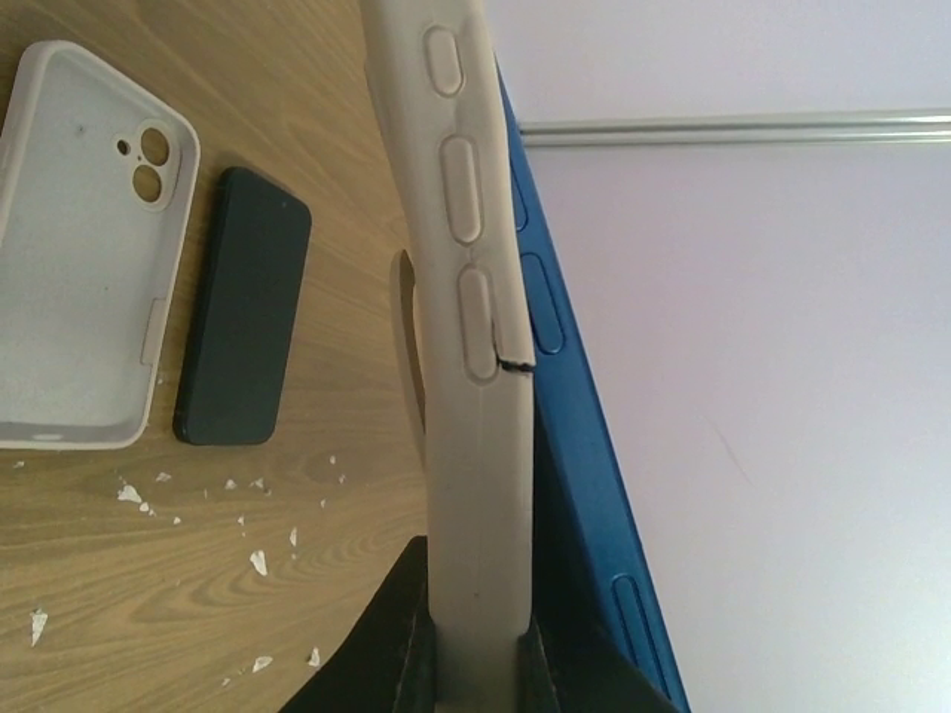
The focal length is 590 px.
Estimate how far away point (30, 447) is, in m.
0.214
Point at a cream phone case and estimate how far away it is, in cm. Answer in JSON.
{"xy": [431, 63], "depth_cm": 6.2}
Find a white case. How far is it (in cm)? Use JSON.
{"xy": [91, 253], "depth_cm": 23.5}
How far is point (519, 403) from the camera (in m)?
0.063
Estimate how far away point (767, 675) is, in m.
0.681
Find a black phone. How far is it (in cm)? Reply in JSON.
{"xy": [256, 253], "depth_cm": 31.8}
